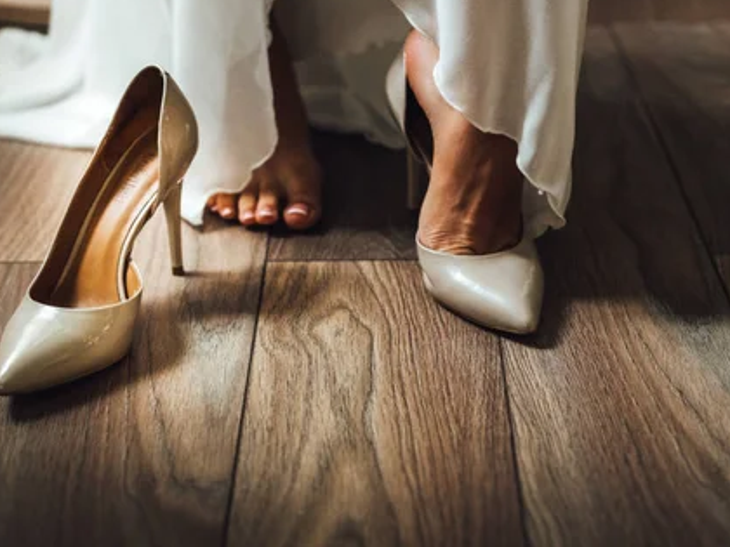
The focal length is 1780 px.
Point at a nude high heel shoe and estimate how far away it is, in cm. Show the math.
Location: (101, 243)
Edges: (35, 389), (174, 84)
Span in pixels = sqrt((174 - 35)^2 + (389 - 84)^2) = 335 px
True span: about 20.0 cm
Distance = focal length * true span / span in pixels = 1780 * 20.0 / 335 = 106.3 cm
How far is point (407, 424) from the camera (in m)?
0.969
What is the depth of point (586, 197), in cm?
119.5
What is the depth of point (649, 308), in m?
1.067
